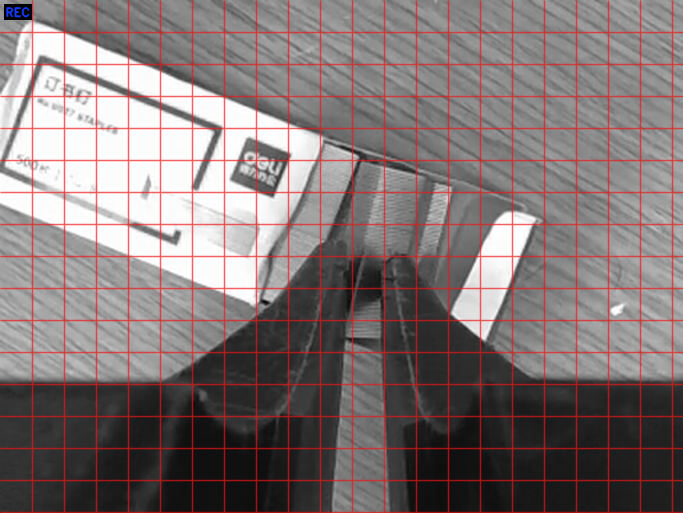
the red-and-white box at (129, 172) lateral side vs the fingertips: Left
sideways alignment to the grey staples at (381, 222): 0.4 centimetres right
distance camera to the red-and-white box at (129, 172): 15.2 centimetres
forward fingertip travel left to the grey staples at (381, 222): 1.1 centimetres
